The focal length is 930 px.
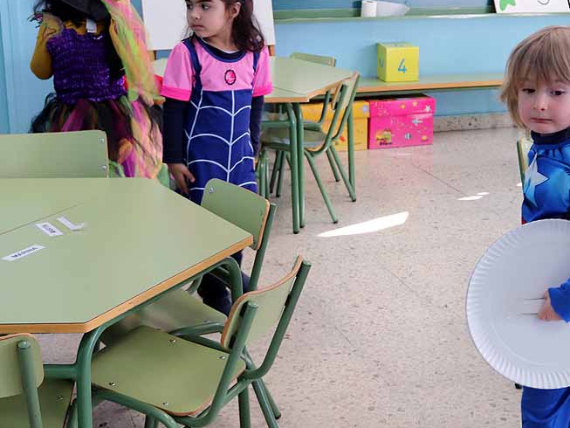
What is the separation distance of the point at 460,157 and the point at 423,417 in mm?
3327

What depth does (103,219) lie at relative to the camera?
2613 mm

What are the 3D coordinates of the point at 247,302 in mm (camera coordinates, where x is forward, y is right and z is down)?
(2024, -80, 191)

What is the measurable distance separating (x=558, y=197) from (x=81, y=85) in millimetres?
2039

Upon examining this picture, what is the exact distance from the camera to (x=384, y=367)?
10.4 feet

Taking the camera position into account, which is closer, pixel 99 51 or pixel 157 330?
pixel 157 330

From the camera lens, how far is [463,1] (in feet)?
21.6

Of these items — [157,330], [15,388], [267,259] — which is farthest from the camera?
[267,259]

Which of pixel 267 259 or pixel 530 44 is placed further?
pixel 267 259

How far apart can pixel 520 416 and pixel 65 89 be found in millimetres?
1998

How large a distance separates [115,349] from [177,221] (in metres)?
0.38

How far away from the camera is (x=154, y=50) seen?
573 centimetres

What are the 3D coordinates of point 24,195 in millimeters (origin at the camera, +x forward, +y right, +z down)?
(2884, -778, -55)

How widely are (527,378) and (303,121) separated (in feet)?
9.34

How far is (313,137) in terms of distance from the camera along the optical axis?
4.90 metres

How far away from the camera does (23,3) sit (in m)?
5.70

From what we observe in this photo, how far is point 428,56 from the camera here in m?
6.58

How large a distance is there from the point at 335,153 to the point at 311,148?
1.43ft

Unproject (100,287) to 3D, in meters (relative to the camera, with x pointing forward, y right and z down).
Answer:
(2.12, -0.41, 0.16)

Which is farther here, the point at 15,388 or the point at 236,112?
the point at 236,112

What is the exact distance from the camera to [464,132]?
6686mm

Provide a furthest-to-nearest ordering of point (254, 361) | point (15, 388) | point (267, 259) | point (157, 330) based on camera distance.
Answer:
point (267, 259), point (254, 361), point (157, 330), point (15, 388)

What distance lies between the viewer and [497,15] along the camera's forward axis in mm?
6580
